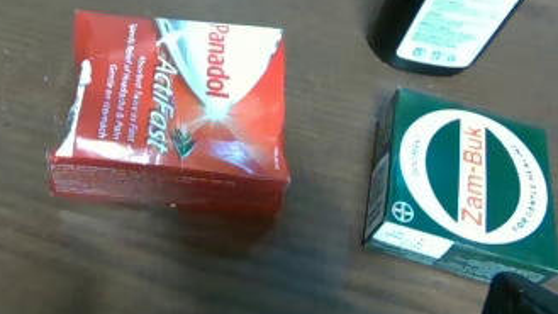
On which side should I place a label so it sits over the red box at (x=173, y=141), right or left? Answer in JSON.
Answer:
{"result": "left"}
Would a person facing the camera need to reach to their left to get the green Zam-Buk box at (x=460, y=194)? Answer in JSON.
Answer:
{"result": "yes"}
